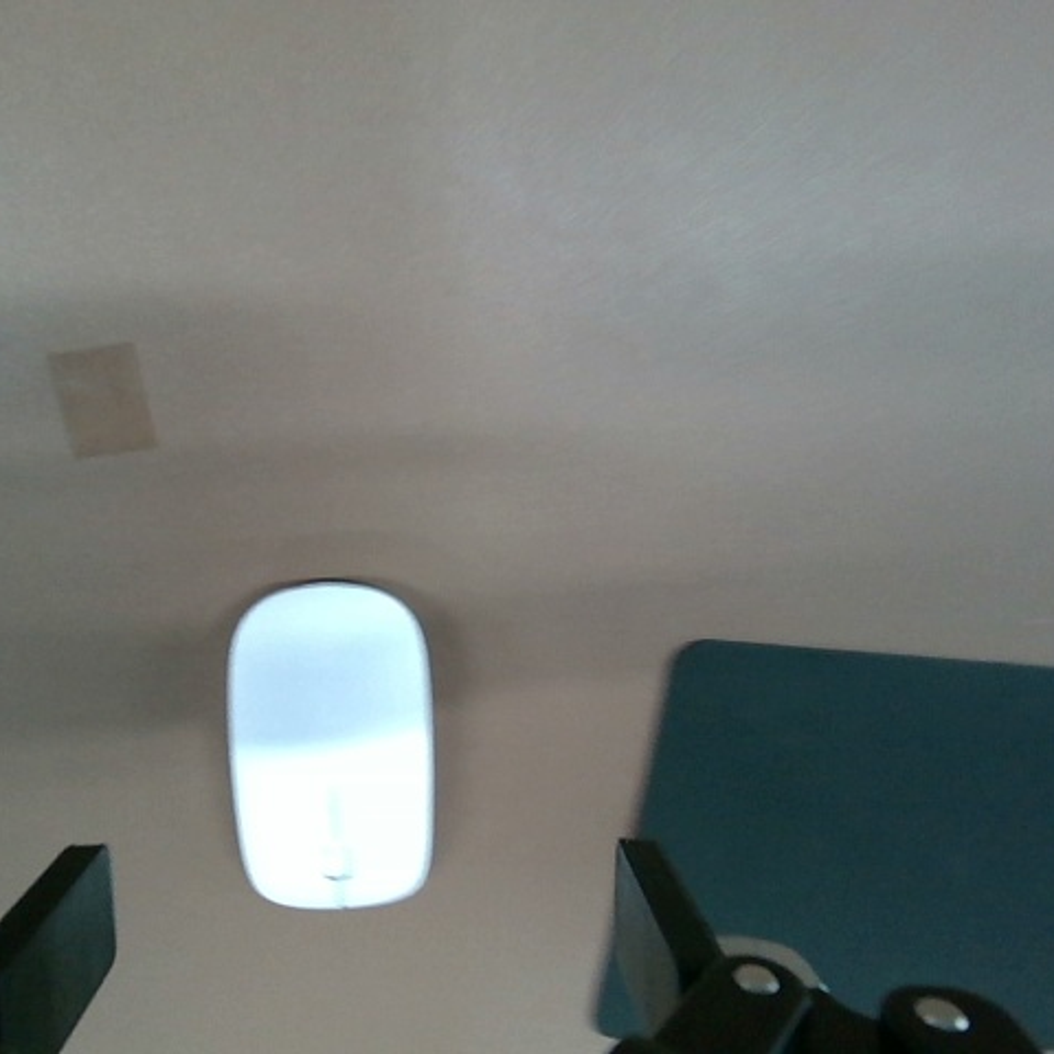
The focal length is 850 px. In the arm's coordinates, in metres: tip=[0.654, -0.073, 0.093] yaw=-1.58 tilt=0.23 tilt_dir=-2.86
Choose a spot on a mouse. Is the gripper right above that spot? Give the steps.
Mouse: at (330, 741)
Going straight down, the gripper lands at: (365, 652)
Offset right in the image ≈ -0.012 m
Offset up in the image ≈ -0.028 m
Image right, in the arm's axes = (cos(yaw), sin(yaw)) = (cos(-1.58), sin(-1.58)) = (-0.009, -1.000)
Image up, in the arm's axes = (-sin(yaw), cos(yaw)) = (1.000, -0.009)
Move = offset right × image right + offset up × image up = -0.012 × (-0.009, -1.000) + (-0.028) × (1.000, -0.009) = (-0.028, 0.012) m
New position = tip + move = (0.654, -0.073) + (-0.028, 0.012) = (0.626, -0.061) m
Length of the move = √((-0.028)² + 0.012²) = 0.030 m
Lined up (within 0.02 m)? 0.030 ≥ 0.02, so no
